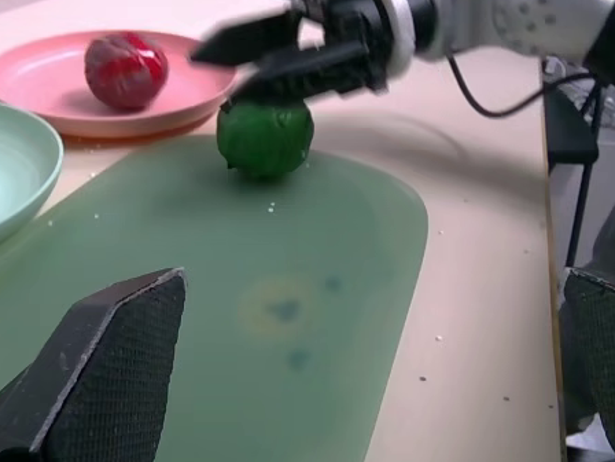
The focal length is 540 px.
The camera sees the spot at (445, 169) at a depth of 15 in.
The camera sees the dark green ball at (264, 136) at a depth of 13 in.
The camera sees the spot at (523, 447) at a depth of 8 in.
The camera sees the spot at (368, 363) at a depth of 9 in.
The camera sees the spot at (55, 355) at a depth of 3 in.
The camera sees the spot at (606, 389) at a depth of 3 in.
